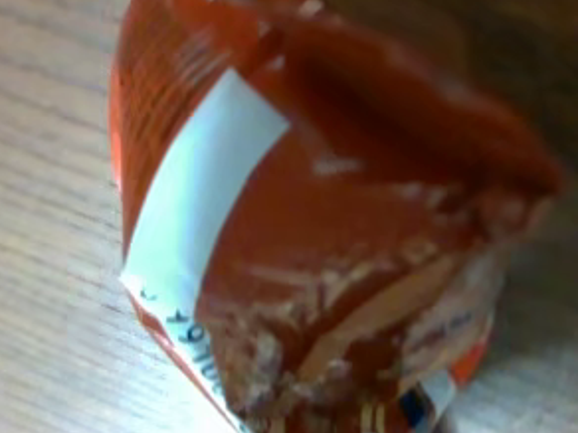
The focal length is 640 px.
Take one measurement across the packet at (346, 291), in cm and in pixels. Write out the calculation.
Real span ≈ 4.9 cm
Edge pixels: (113, 163), (475, 363)
Apparent span = sqrt((475 - 113)^2 + (363 - 163)^2) = 414 px
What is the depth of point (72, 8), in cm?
8.0
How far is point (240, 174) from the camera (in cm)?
6.1
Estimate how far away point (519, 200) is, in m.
0.06
